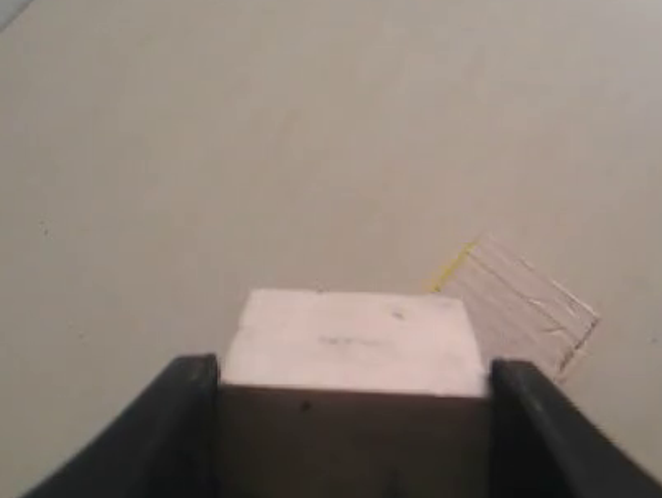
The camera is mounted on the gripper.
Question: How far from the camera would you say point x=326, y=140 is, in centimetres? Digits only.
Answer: 50.4

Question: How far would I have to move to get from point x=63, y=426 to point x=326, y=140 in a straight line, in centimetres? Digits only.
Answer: 22.6

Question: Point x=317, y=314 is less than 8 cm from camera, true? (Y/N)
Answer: N

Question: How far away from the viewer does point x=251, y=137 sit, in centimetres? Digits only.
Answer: 50.9

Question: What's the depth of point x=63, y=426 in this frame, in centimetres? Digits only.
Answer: 47.3

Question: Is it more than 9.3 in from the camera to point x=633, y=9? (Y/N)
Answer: Y

